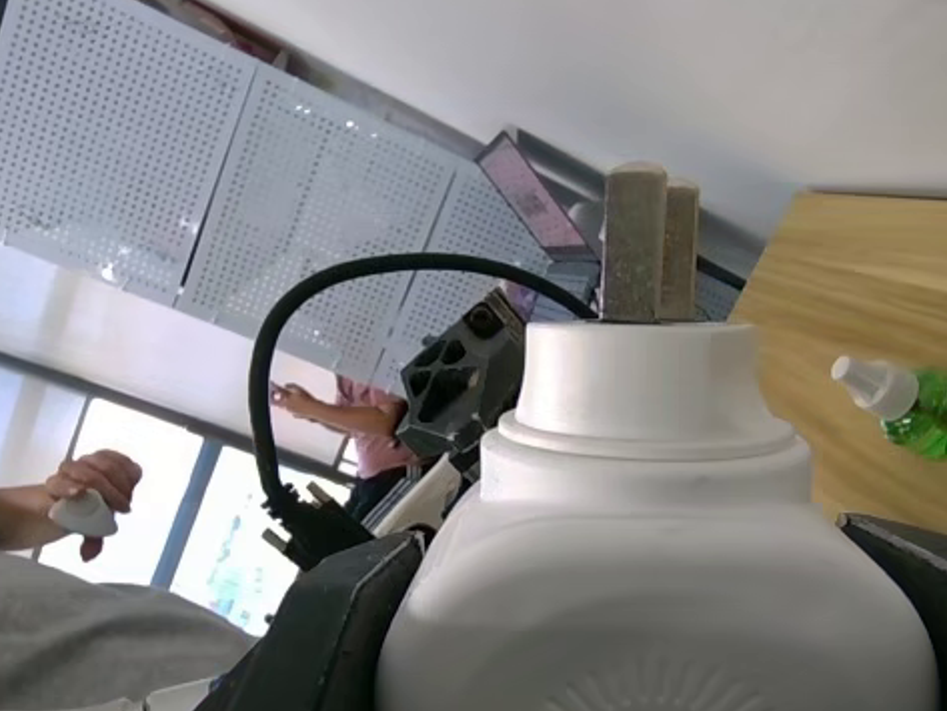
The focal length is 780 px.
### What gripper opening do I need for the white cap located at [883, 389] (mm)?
26 mm

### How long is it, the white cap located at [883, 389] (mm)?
46 mm

